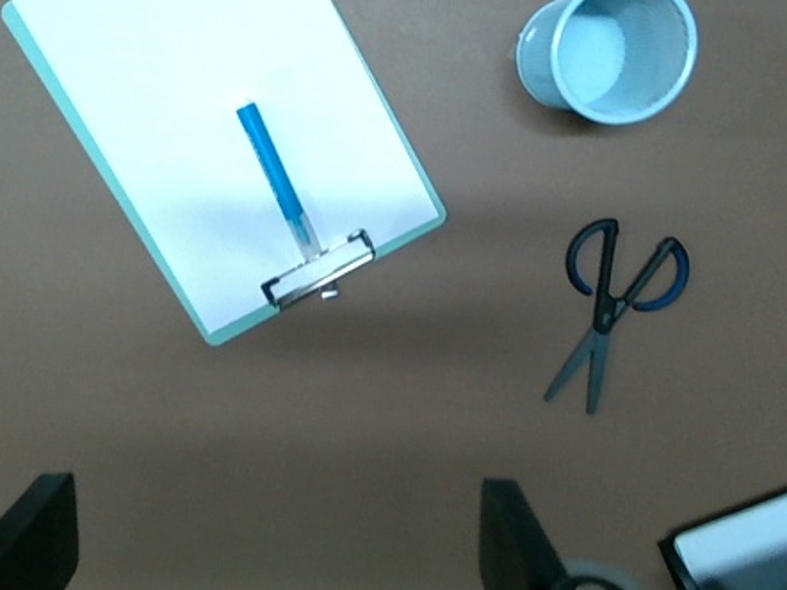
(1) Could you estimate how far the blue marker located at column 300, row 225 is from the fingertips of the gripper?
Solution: Approximately 38.3 centimeters.
